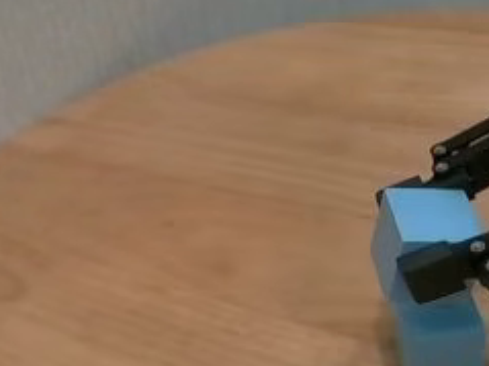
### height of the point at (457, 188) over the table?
Its height is 74 mm.

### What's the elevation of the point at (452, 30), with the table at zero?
Its height is 0 mm.

